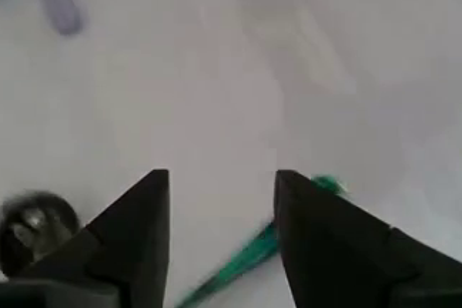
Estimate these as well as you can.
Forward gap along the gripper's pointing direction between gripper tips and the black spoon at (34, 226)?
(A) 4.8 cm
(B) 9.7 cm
(B)
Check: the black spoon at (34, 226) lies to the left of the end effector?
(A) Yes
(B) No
(A)
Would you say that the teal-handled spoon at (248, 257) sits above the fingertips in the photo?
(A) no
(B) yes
(A)
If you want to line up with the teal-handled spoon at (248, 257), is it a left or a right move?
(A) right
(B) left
(A)
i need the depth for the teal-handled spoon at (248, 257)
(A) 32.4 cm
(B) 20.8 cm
(B)
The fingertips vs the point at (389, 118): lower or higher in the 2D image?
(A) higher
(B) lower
(B)
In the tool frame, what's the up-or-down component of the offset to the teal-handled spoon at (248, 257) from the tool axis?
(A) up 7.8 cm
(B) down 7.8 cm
(B)
